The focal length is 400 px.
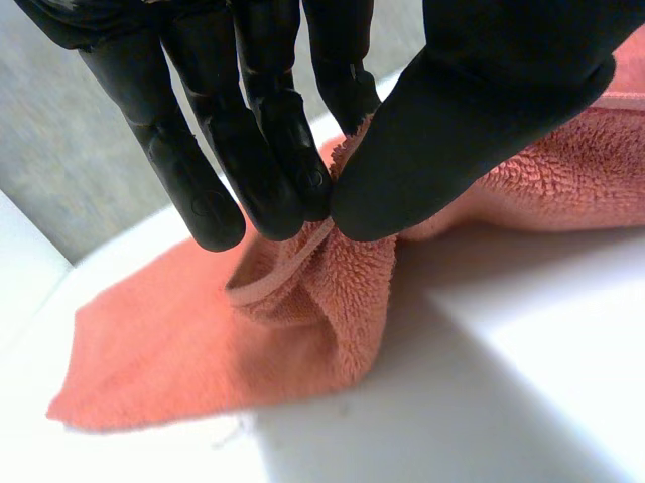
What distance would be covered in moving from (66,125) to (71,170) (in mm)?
69

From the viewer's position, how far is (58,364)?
33.4 centimetres

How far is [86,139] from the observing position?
61.3cm

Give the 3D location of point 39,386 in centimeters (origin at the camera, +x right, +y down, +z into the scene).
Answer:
(-22.9, 11.5, 31.7)

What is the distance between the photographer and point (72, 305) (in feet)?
1.528

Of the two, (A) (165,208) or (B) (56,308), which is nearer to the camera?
(B) (56,308)

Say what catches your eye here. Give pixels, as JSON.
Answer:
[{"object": "towel", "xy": [334, 292]}]

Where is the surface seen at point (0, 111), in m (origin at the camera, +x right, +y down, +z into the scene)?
(-0.469, -0.195, 0.570)

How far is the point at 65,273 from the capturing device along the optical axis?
626 millimetres

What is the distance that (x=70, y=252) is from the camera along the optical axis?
660 mm

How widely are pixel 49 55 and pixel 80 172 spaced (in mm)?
169

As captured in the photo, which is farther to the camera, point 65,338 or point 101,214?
point 101,214

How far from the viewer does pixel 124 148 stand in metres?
0.632

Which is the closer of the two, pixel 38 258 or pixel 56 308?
pixel 56 308

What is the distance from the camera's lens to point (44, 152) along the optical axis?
603 mm

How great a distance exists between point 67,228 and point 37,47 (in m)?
0.271

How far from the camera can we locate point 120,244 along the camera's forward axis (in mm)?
614

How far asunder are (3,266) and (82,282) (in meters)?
0.094
